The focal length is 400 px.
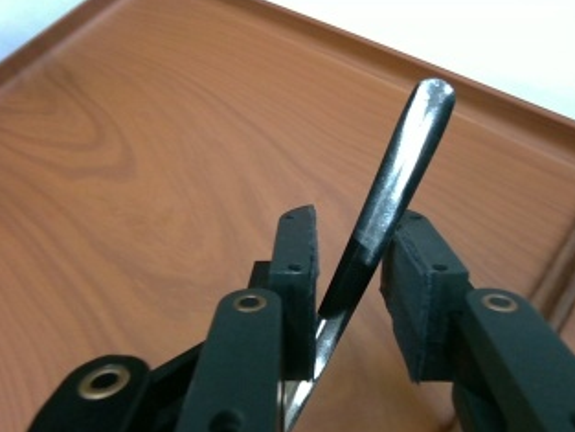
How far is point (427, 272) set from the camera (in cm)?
7.3

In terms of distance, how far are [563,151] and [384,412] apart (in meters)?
0.118

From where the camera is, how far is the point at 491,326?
0.060 metres

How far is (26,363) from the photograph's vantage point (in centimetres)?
16.9

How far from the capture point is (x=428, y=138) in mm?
78

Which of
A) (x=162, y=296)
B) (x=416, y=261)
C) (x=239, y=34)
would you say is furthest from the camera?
(x=239, y=34)

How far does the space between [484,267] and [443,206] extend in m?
0.028

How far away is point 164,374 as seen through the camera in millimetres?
66

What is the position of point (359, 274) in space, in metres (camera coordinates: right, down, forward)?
(0.016, 0.013, 0.088)

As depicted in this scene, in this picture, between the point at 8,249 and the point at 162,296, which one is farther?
the point at 8,249

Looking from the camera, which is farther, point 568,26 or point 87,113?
point 87,113

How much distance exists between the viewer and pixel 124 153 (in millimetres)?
216

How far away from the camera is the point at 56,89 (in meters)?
0.266

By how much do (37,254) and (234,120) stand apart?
0.114 meters

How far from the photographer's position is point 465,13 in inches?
7.97

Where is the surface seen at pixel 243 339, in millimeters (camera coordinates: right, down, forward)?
(-7, 19, 61)

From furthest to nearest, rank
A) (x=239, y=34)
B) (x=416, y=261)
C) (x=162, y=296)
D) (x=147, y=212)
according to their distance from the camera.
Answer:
(x=239, y=34), (x=147, y=212), (x=162, y=296), (x=416, y=261)

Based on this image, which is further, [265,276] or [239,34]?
[239,34]

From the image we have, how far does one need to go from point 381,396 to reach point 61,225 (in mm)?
169

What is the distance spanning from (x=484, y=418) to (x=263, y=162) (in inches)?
5.69

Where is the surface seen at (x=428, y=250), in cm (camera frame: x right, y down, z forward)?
(2.9, 0.7, 8.0)

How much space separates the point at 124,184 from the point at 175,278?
6.5cm

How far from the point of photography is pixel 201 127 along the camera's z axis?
0.210m
